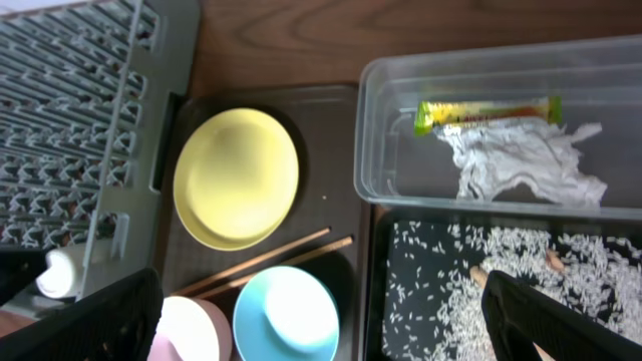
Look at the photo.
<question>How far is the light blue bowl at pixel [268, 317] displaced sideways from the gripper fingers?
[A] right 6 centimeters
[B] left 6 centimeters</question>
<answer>B</answer>
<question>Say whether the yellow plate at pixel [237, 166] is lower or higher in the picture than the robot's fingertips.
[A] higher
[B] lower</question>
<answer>A</answer>
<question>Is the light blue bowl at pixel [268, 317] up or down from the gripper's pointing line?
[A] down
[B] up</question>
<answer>A</answer>
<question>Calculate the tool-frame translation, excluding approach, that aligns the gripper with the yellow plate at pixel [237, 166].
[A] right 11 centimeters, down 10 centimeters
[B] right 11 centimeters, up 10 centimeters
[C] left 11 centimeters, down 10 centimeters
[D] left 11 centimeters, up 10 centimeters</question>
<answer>C</answer>
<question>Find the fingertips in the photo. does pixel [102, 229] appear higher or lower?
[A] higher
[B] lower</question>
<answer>A</answer>
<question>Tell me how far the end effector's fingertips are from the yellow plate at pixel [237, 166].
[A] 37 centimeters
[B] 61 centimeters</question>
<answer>A</answer>
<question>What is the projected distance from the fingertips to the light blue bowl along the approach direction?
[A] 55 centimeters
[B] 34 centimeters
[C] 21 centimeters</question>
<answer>C</answer>
